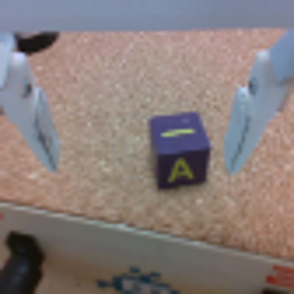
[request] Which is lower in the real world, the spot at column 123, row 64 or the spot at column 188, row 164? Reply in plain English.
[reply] The spot at column 123, row 64 is lower.
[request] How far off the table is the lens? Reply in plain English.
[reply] It's 8 inches up.
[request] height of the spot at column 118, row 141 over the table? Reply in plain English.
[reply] It's 0 inches up.
